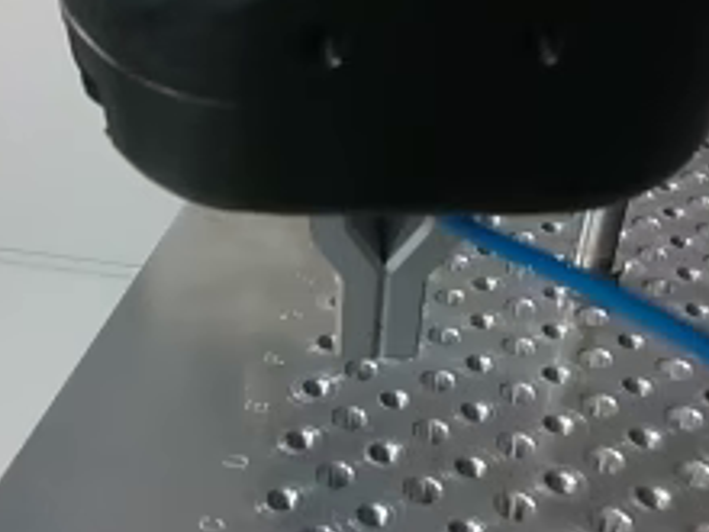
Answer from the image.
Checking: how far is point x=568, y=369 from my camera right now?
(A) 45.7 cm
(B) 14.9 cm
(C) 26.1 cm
(C)

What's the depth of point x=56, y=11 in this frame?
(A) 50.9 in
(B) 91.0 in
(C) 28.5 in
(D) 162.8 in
(A)

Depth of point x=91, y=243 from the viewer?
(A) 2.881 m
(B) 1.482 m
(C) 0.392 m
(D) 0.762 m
(B)

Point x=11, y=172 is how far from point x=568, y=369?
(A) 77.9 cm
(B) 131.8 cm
(B)

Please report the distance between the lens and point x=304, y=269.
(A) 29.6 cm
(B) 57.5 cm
(A)

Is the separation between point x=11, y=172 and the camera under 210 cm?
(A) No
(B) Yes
(B)

